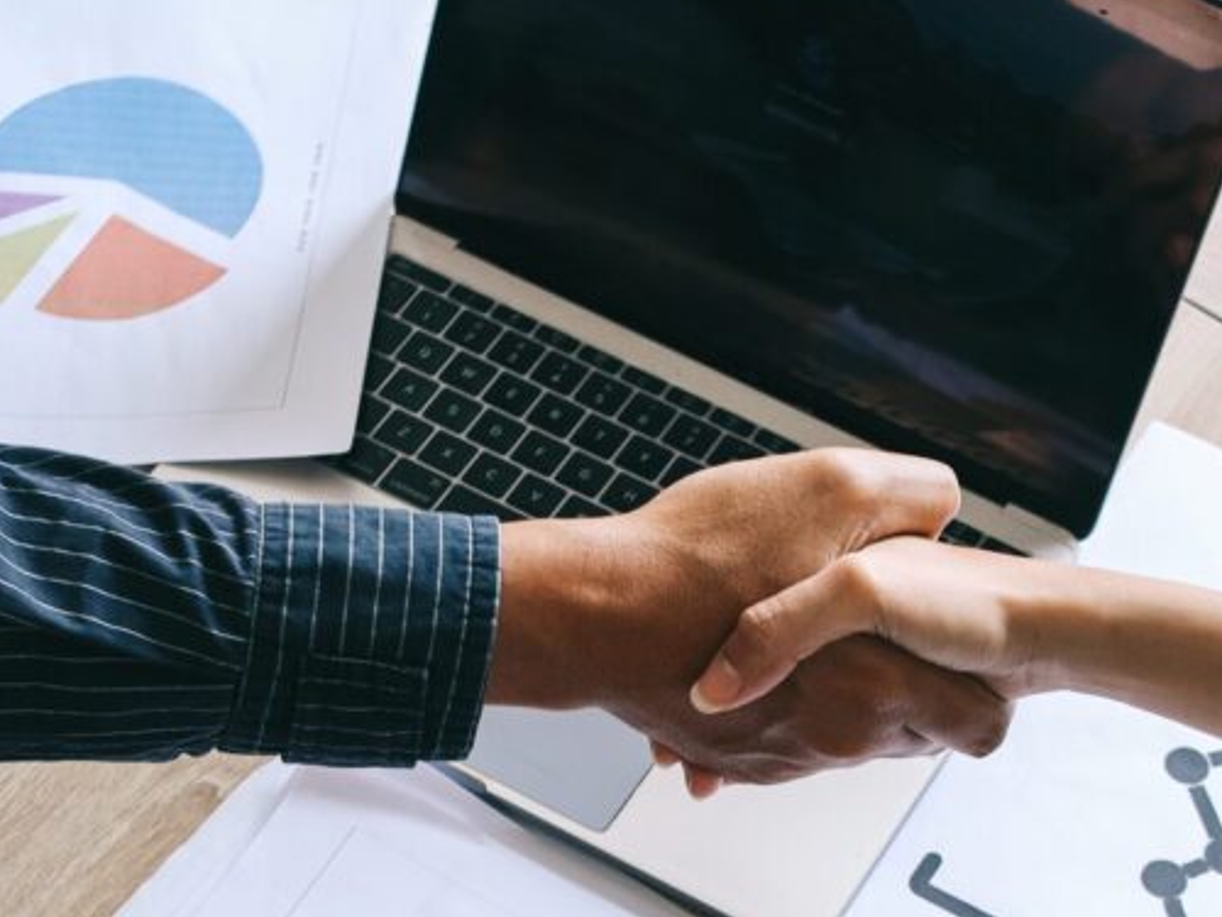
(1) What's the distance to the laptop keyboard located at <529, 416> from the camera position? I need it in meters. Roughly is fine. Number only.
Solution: 1.3
